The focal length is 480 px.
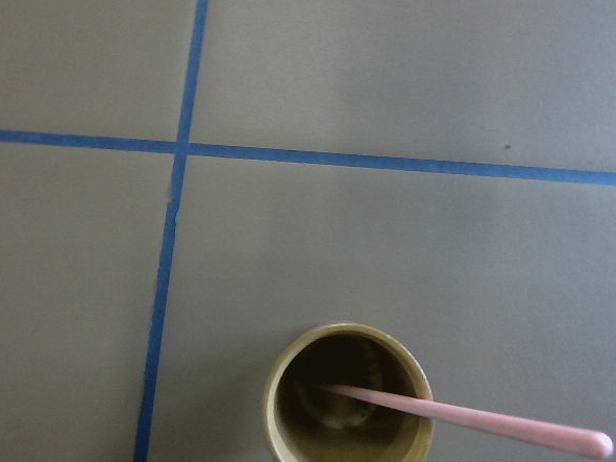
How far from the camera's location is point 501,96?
39.3 cm

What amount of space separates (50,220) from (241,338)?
0.18 m

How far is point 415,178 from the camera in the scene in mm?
382

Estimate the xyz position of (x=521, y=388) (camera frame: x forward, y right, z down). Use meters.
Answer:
(0.355, 0.158, 0.117)

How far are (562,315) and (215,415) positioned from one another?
0.888ft

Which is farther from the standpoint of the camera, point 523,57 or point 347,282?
point 523,57

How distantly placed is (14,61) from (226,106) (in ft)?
0.61

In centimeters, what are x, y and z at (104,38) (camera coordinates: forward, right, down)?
(40.7, -17.1, -16.2)

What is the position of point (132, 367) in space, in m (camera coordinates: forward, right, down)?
(0.361, -0.131, 0.102)

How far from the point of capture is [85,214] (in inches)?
15.02

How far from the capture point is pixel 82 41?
0.41 meters

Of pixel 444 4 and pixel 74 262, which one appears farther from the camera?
pixel 444 4

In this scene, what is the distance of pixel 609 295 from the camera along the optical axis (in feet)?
1.20

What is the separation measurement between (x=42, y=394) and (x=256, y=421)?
16.1 centimetres

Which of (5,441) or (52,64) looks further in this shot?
(52,64)

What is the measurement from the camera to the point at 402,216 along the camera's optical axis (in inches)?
14.87

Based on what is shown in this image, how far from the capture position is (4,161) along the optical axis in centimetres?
39.0

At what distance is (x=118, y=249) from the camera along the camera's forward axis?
0.38 m

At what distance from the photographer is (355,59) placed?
40.0 centimetres

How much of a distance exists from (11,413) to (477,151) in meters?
0.41

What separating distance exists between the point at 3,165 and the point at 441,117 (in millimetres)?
355
